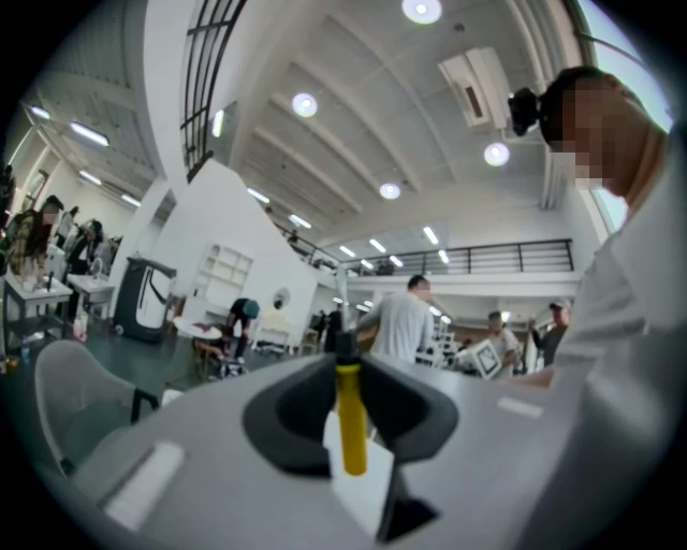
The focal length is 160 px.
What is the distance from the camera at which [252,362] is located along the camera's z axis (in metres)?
2.336

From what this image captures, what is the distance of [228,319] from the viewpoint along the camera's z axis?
6.967 feet

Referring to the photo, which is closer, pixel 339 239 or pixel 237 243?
pixel 237 243

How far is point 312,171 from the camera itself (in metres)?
5.286

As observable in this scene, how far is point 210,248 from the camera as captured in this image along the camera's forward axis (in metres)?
2.654

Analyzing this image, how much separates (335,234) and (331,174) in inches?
120.72

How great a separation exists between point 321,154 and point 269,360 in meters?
6.200

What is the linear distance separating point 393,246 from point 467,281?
5.105 metres

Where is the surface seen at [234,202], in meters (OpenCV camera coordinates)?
(-2.426, -1.628, 2.999)

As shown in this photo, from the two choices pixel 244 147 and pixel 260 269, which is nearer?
pixel 260 269

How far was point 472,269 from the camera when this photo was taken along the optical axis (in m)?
3.355

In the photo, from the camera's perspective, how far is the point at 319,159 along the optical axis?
16.490ft

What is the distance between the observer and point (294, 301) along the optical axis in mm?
4030

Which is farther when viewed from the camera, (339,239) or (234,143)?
(339,239)

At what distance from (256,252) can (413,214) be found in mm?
4973

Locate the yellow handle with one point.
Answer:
[348, 419]

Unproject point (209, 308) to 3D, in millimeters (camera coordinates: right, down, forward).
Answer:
(-2380, 580, 2355)

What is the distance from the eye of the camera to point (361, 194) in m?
6.256
